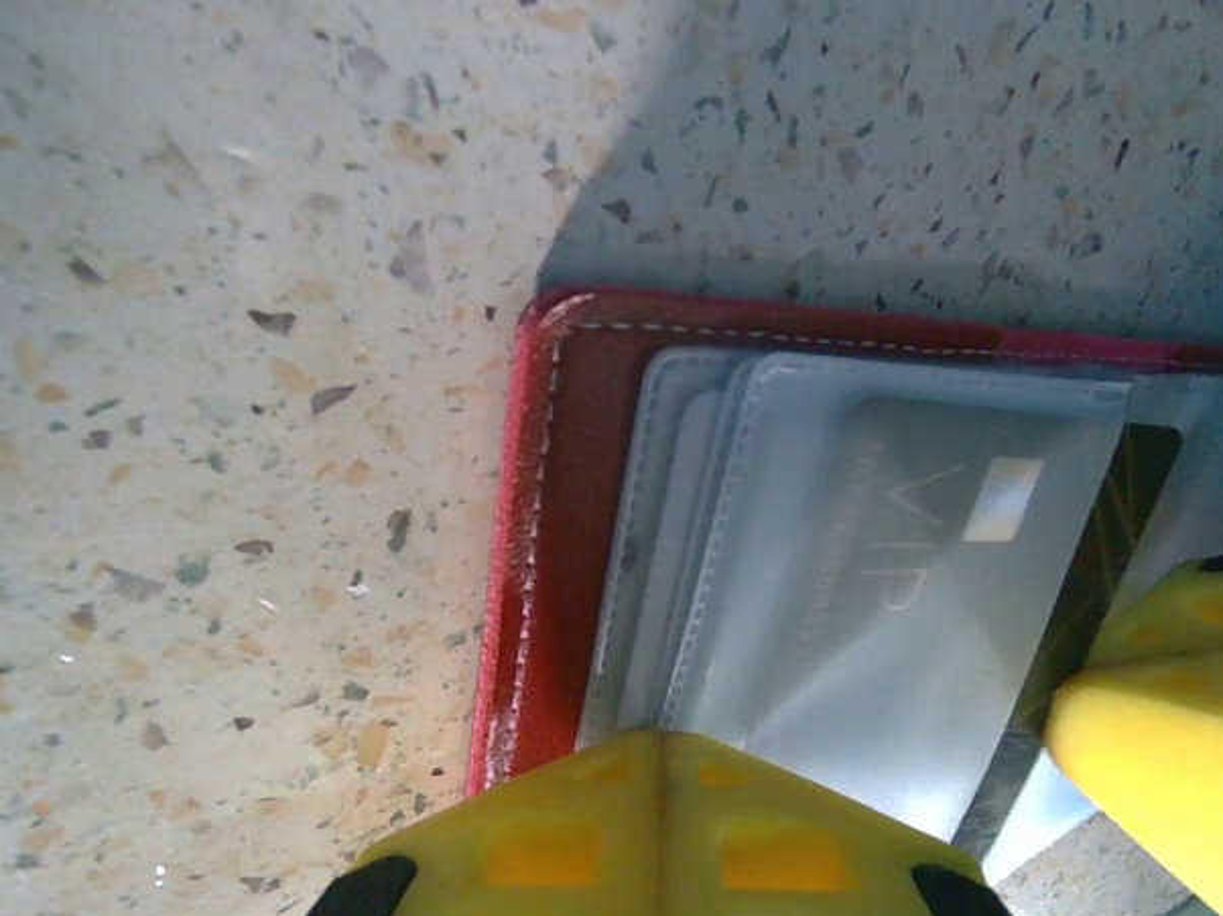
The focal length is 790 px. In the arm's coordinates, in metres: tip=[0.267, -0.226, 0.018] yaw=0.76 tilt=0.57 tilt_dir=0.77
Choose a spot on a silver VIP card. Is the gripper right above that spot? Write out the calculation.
Silver VIP card: pixel (915, 587)
Spot straight below the gripper: (621, 728)
Offset right in the picture: about 0.032 m
Offset up in the picture: about 0.019 m
Picture right, in the arm's axes = (cos(yaw), sin(yaw)) = (cos(0.76), sin(0.76)) = (0.725, 0.689)
Picture up, in the arm's axes = (-sin(yaw), cos(yaw)) = (-0.689, 0.725)
Move = offset right * picture right + offset up * picture up = 0.032 * (0.725, 0.689) + 0.019 * (-0.689, 0.725) = (0.010, 0.036) m
New position = tip + move = (0.267, -0.226) + (0.010, 0.036) = (0.277, -0.190) m
Length of the move = sqrt(0.010^2 + 0.036^2) = 0.037 m
Lined up (within 0.02 m)? 0.037 >= 0.02, so no
